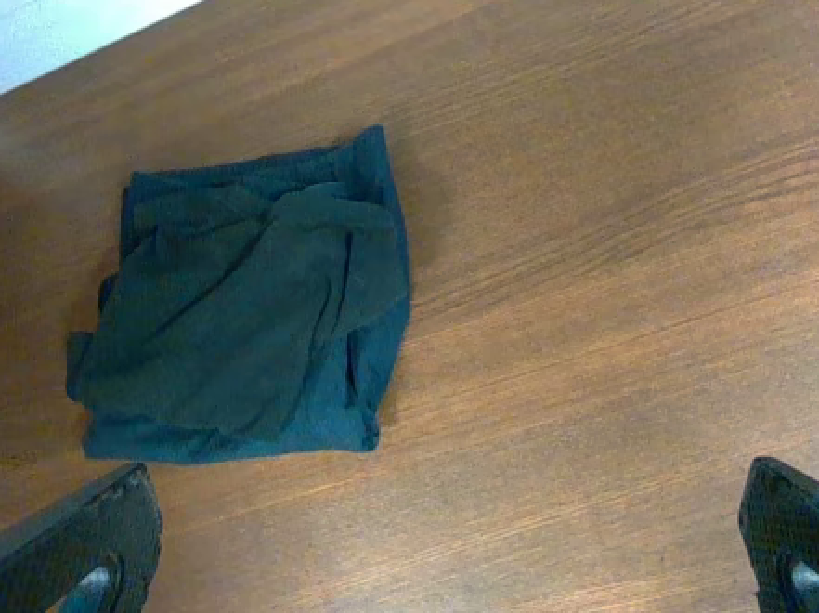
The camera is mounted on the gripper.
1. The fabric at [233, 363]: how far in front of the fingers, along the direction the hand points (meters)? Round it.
0.30 meters forward.
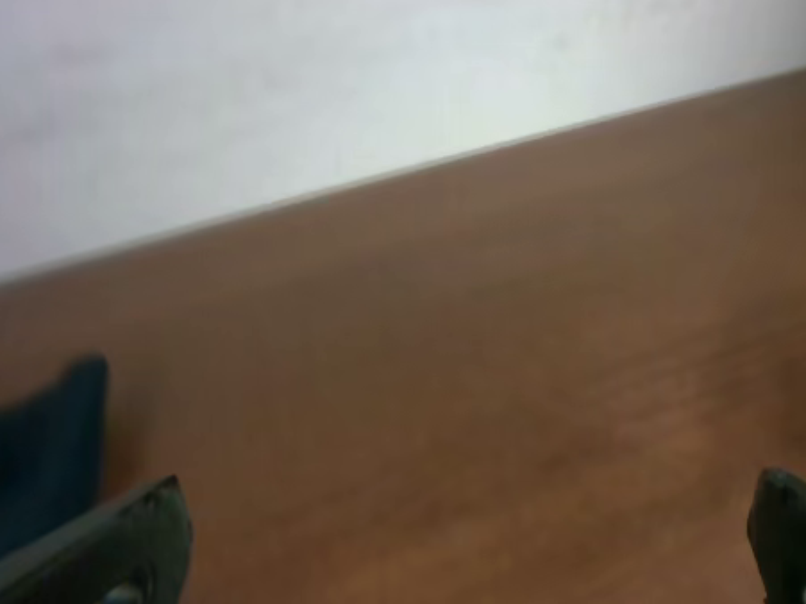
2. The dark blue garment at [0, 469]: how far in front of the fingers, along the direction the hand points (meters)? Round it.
0.15 meters forward.
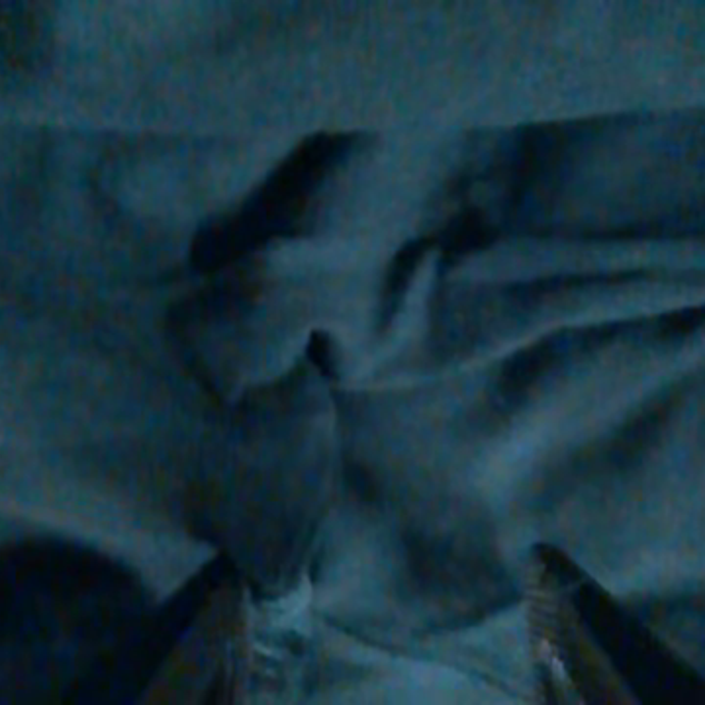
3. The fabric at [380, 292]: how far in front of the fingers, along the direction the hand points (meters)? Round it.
0.01 meters forward.
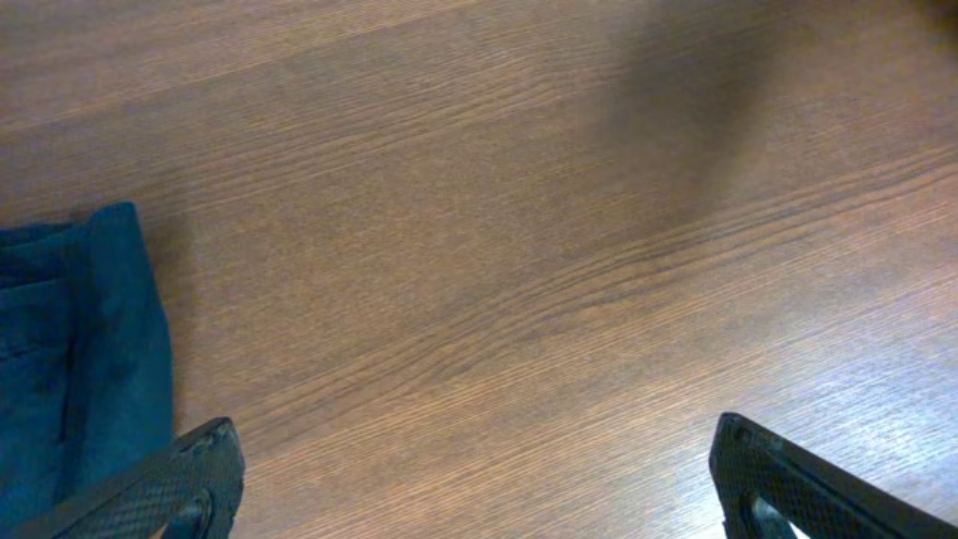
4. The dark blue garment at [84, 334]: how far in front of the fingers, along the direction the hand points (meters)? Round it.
0.17 meters forward.
